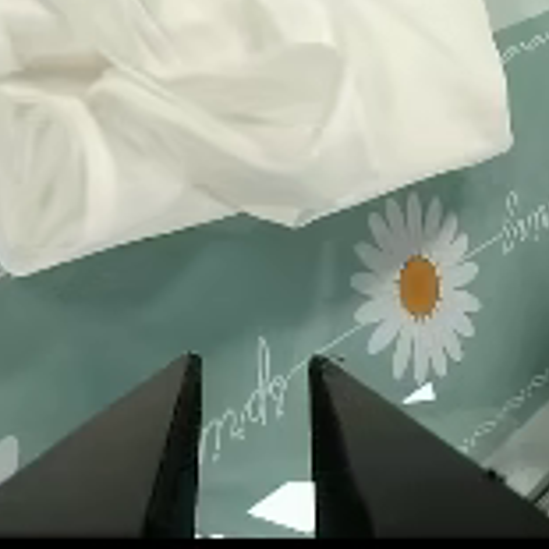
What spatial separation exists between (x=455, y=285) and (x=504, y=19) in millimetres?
203

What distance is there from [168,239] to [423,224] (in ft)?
0.629

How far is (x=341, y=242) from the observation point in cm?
50.1

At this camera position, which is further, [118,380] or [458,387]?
[458,387]

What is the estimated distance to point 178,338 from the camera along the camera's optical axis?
0.427 m

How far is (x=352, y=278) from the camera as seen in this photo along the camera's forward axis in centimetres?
50.5

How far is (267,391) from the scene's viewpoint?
46.1 cm

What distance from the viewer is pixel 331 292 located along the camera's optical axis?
49.4 centimetres

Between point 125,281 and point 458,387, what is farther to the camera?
point 458,387

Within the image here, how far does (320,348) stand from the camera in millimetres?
487

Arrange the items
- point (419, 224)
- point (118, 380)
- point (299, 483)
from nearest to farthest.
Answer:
1. point (118, 380)
2. point (299, 483)
3. point (419, 224)

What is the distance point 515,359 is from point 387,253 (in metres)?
0.142

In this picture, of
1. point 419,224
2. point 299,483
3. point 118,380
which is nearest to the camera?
point 118,380

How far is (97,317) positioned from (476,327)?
0.279m

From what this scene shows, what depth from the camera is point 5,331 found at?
0.371 metres

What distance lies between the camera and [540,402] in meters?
0.613

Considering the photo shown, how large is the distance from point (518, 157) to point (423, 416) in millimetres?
208

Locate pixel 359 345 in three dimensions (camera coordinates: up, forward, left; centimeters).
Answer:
(-4.2, 50.6, -5.0)

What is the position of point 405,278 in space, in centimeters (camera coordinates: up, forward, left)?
(-0.2, 53.3, -8.2)

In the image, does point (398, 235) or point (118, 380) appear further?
point (398, 235)

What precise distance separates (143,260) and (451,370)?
0.237m

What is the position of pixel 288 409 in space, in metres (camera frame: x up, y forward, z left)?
(-0.074, 0.470, -0.008)

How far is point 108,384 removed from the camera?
15.81 inches
